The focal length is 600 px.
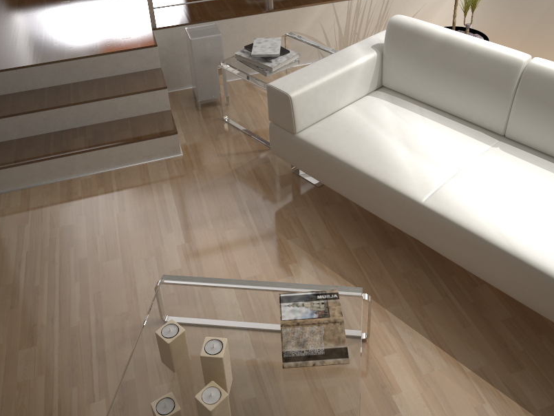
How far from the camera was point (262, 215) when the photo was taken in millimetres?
2897

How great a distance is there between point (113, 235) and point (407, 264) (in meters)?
1.32

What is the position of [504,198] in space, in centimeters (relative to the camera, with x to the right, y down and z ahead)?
(86, -4, 229)

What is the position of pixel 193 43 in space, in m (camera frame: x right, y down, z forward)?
(-0.49, -0.94, 3.39)

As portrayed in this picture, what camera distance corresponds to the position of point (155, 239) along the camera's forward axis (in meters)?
2.81

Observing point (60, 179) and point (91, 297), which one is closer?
point (91, 297)

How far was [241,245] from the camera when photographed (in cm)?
275

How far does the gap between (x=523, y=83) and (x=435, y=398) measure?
1282 mm

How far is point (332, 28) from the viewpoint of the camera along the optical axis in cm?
394

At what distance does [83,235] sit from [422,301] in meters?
1.54

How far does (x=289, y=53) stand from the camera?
3212mm

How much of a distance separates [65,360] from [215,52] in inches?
74.0

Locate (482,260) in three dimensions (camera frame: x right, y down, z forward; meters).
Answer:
(0.74, 0.19, 2.21)

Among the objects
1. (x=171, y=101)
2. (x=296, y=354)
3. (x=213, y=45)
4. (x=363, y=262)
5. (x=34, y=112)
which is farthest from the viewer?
(x=171, y=101)

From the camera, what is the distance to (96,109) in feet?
10.7

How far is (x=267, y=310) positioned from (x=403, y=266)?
737 mm

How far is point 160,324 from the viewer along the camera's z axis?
212cm

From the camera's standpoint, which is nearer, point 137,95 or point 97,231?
point 97,231

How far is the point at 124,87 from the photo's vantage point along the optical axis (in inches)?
131

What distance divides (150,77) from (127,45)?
23cm

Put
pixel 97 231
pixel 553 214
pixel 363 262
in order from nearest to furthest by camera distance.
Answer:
pixel 553 214
pixel 363 262
pixel 97 231

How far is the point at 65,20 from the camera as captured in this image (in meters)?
3.75

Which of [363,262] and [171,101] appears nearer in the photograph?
[363,262]
